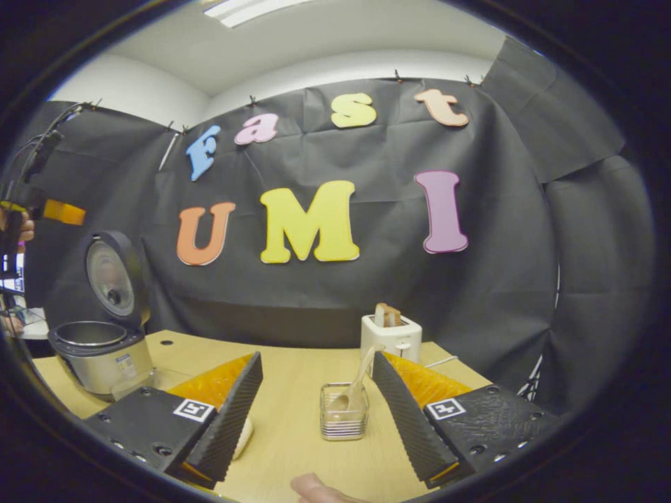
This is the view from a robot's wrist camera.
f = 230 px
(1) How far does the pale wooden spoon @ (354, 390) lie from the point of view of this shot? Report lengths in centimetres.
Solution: That's 28.3 cm.
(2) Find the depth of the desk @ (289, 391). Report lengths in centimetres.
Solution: Roughly 41.4 cm from the viewpoint.
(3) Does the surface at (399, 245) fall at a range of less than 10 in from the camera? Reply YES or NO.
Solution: NO
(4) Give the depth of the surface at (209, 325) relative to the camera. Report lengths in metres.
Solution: 0.788 m or so.
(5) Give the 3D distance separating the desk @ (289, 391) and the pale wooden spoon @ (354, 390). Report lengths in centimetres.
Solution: Around 21.9 cm.
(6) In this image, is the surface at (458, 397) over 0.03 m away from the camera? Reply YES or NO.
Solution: YES
